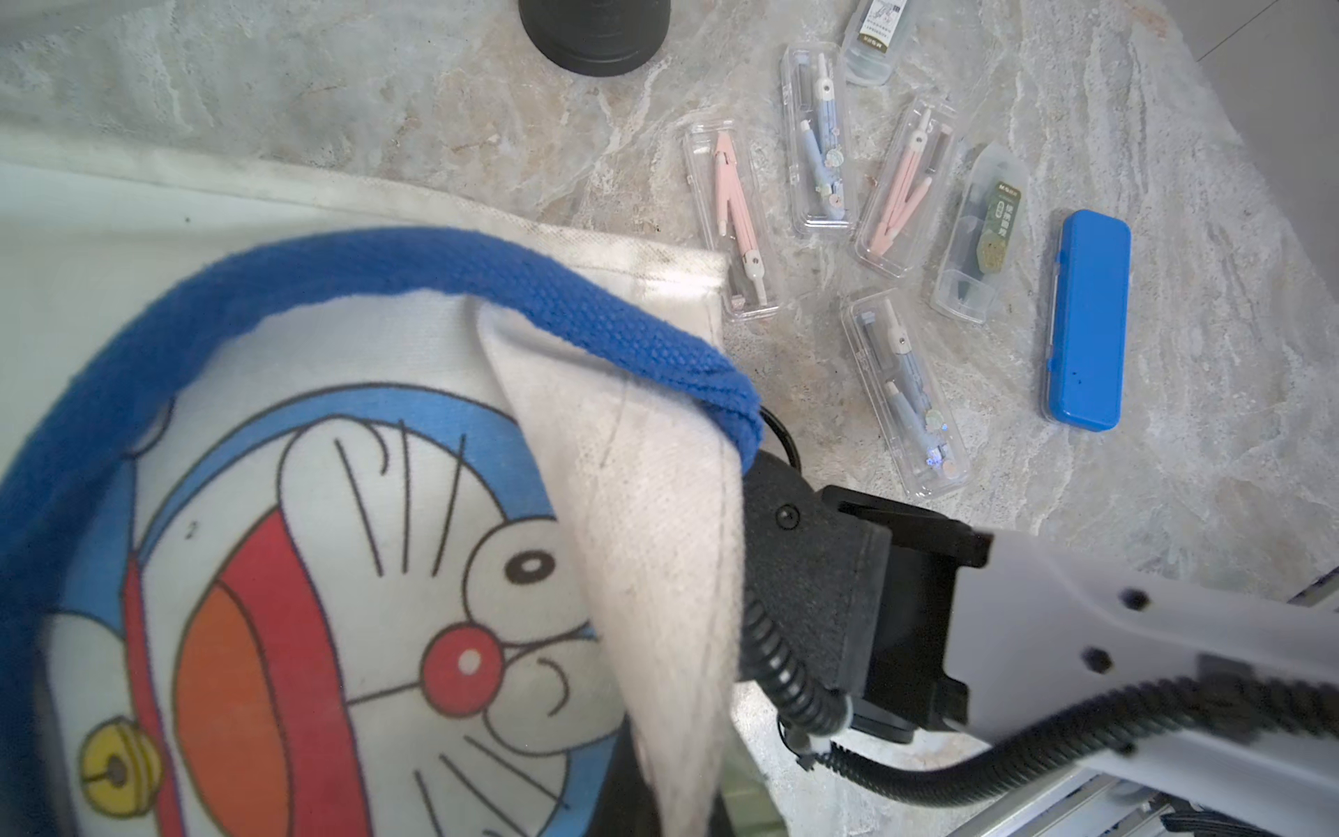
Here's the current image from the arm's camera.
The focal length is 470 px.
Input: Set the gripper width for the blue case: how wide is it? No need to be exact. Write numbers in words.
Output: fifty-five millimetres
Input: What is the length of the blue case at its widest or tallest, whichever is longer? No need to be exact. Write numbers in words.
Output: one hundred fifty-seven millimetres
